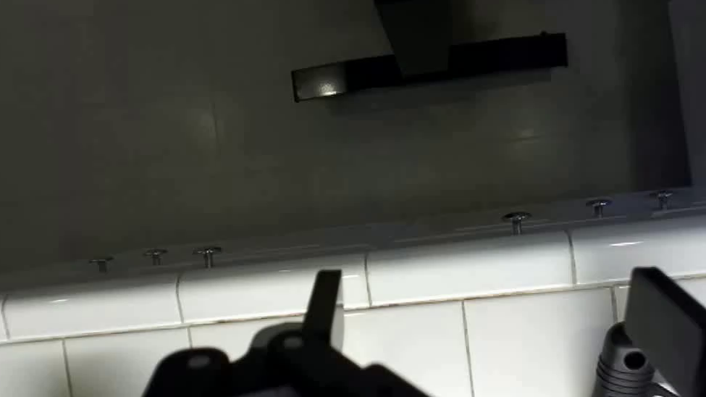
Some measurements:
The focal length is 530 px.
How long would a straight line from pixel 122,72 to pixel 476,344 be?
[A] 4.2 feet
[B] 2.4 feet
A
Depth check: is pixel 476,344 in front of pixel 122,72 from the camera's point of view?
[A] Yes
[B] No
A
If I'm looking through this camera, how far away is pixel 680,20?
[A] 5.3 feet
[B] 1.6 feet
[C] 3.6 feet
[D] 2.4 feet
C
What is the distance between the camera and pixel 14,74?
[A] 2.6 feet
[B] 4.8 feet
B
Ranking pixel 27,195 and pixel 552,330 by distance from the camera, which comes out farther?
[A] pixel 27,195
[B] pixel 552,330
A
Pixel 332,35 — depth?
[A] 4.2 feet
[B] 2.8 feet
A
